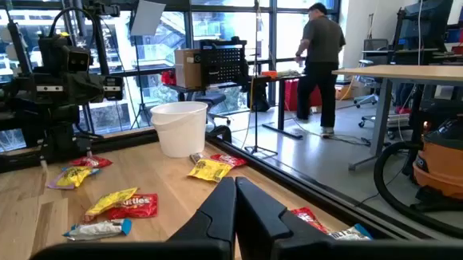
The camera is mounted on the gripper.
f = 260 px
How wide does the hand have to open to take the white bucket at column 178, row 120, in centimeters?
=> 11.6 cm
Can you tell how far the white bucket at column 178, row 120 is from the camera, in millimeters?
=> 600 mm
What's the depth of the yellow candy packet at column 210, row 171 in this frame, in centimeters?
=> 53.9 cm
